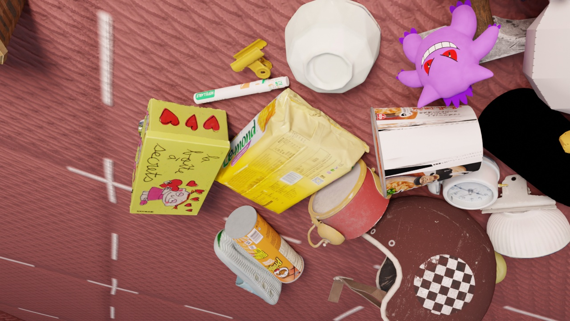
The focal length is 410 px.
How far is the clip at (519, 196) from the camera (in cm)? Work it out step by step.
Endpoints: (481, 210), (556, 206)
Physical size ≈ 11.3 cm
Size in the image = √((556 - 481)² + (210 - 206)²) = 75 px
Distance = focal length · physical size / size in the image = 410 · 11.3 / 75 = 61.8 cm
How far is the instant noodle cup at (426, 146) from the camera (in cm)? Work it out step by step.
Endpoints: (374, 151), (482, 151)
Physical size ≈ 14.3 cm
Size in the image = 482 - 374 = 108 px
Distance = focal length · physical size / size in the image = 410 · 14.3 / 108 = 54.3 cm
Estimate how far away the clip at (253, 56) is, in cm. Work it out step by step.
Endpoints: (230, 65), (272, 65)
Physical size ≈ 5.5 cm
Size in the image = 272 - 230 = 42 px
Distance = focal length · physical size / size in the image = 410 · 5.5 / 42 = 53.7 cm
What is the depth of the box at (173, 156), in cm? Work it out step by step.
Endpoints: (177, 103), (177, 214)
Physical size ≈ 17.9 cm
Size in the image = 214 - 103 = 111 px
Distance = focal length · physical size / size in the image = 410 · 17.9 / 111 = 66.1 cm
